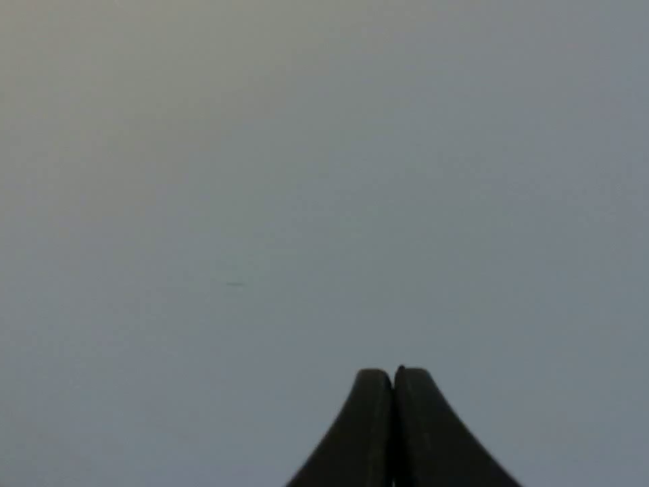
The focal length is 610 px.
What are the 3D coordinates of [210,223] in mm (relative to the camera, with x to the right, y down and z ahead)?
(-64, -11, 355)

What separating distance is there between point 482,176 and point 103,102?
0.710 feet

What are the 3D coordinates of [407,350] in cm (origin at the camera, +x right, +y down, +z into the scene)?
(4.6, 6.0, 33.7)

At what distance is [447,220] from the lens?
32.3 centimetres

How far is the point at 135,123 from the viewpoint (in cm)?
35.8

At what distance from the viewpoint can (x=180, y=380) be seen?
37.2 centimetres

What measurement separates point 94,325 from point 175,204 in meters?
0.091

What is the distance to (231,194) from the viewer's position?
0.350 meters

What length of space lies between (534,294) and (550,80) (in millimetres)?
111

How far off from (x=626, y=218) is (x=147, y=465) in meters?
0.312

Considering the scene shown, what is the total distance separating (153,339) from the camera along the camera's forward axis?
14.67 inches

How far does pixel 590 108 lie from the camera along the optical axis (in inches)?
11.83

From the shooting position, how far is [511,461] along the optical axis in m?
0.332

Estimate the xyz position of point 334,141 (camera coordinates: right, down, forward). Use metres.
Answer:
(0.006, -0.055, 0.332)

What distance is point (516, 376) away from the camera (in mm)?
326

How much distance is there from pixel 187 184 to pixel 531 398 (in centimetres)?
22.5

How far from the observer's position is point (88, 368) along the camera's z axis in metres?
0.385

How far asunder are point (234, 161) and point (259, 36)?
2.68 inches
